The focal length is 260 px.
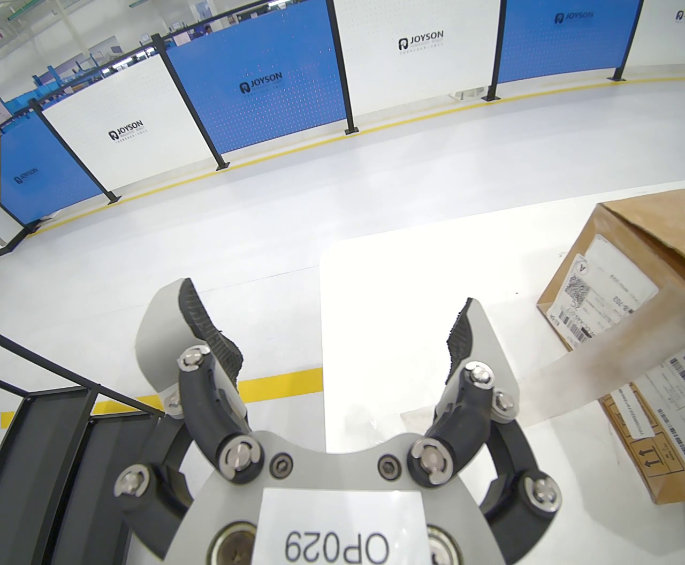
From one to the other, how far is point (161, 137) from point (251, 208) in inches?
55.20

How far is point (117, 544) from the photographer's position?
2.530 feet

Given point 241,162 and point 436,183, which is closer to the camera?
point 436,183

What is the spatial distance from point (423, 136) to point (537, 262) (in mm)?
2193

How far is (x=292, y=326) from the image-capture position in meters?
1.201

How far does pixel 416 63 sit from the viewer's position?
2168 millimetres

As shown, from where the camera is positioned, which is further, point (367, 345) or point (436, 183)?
point (436, 183)

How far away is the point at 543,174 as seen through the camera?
5.017 ft

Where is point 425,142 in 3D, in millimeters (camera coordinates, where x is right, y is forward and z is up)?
(773, 2094, 1223)

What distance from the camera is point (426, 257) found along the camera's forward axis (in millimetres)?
453

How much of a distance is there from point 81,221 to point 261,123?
2166mm

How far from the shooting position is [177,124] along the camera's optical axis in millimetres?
2327

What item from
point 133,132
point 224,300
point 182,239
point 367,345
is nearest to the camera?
point 367,345

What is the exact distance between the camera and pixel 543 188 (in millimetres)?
1445

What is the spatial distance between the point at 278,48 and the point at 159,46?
96.8cm

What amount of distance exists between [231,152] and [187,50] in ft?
2.842

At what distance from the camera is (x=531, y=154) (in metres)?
1.691

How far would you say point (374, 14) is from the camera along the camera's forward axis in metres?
1.903

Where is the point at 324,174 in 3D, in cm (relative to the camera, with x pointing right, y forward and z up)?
(-6.8, 207.9, 94.0)

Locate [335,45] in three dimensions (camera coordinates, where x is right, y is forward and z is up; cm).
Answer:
(2.8, 204.0, 204.4)

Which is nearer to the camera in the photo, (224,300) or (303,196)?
(224,300)

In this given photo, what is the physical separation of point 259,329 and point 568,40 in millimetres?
3622

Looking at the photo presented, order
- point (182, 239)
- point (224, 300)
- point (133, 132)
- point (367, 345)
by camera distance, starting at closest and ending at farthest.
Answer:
point (367, 345) → point (224, 300) → point (182, 239) → point (133, 132)
